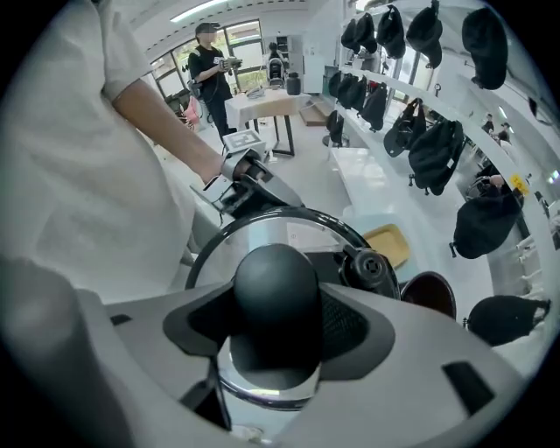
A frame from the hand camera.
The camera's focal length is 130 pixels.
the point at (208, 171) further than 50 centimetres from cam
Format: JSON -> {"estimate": false}
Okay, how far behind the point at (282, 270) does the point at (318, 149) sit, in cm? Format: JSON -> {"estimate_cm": 154.8}
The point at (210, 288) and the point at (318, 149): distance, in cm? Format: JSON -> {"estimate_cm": 195.5}
